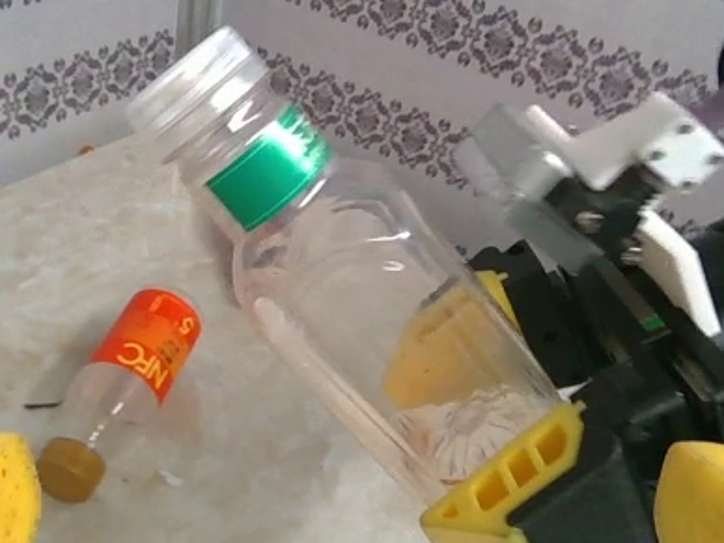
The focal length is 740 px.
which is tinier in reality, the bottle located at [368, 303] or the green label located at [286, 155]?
The green label

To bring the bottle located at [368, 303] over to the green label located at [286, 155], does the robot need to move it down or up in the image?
Up

